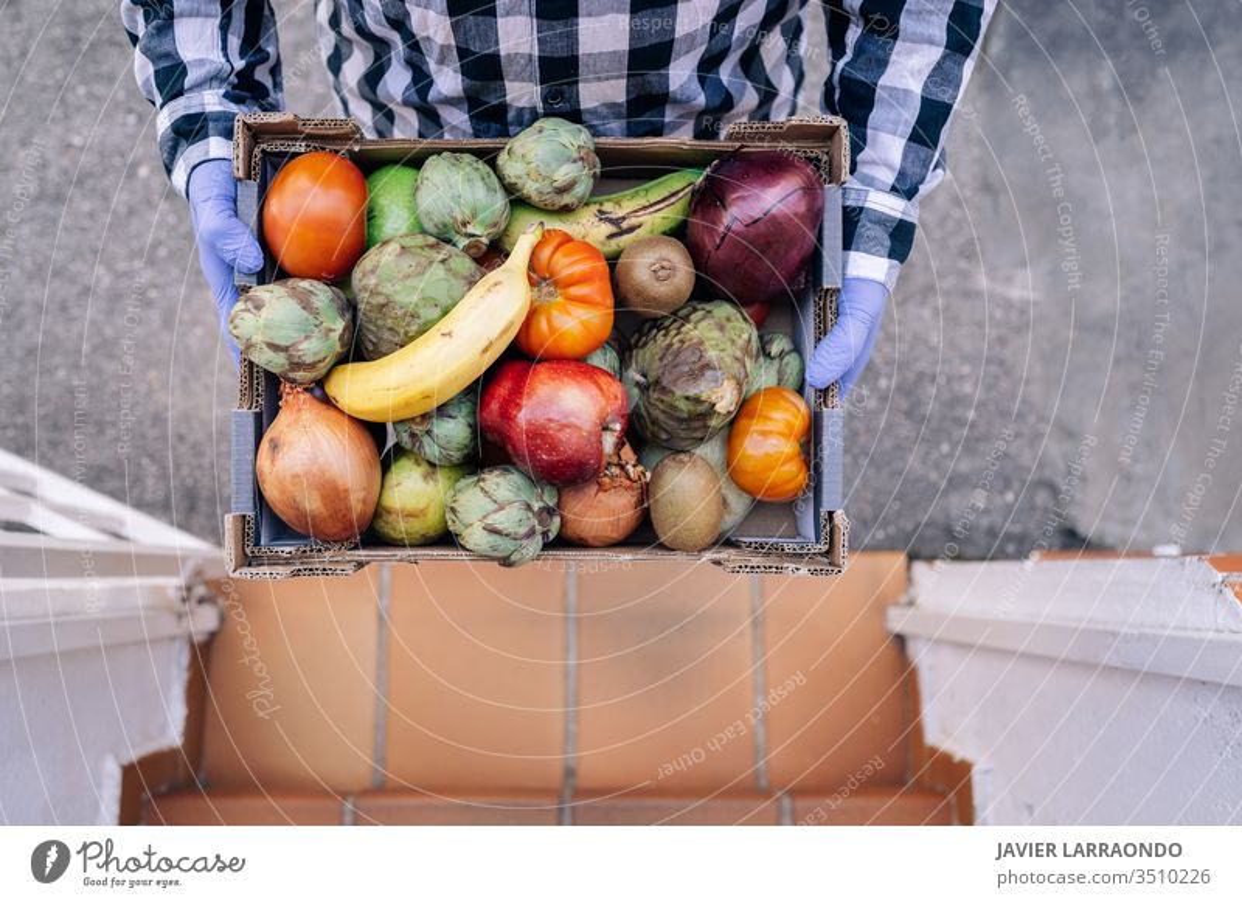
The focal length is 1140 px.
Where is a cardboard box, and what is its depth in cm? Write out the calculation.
Position in the image: (621, 160)
Edge pixels: (244, 360), (836, 388)
Apparent size = sqrt((836 - 244)**2 + (388 - 360)**2) = 593 px
Real size ~ 38.3 cm
Depth = focal length * real size / apparent size = 1140 * 38.3 / 593 = 73.6 cm
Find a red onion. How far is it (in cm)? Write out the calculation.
Position in the image: (756, 224)
Edge pixels: (735, 300), (777, 151)
Apparent size = sqrt((777 - 735)**2 + (300 - 151)**2) = 155 px
Real size ~ 9.8 cm
Depth = focal length * real size / apparent size = 1140 * 9.8 / 155 = 72.1 cm
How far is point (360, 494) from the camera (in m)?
0.68
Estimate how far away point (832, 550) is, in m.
0.72
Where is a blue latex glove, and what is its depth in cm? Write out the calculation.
Position in the image: (221, 236)
Edge pixels: (210, 160), (236, 360)
Apparent size = sqrt((236 - 210)**2 + (360 - 160)**2) = 202 px
Real size ~ 13.4 cm
Depth = focal length * real size / apparent size = 1140 * 13.4 / 202 = 75.6 cm
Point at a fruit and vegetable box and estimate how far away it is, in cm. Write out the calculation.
Position in the image: (537, 346)
Edge pixels: (244, 356), (831, 323)
Apparent size = sqrt((831 - 244)**2 + (356 - 323)**2) = 588 px
Real size ~ 37.0 cm
Depth = focal length * real size / apparent size = 1140 * 37.0 / 588 = 71.7 cm
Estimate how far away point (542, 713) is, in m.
0.99
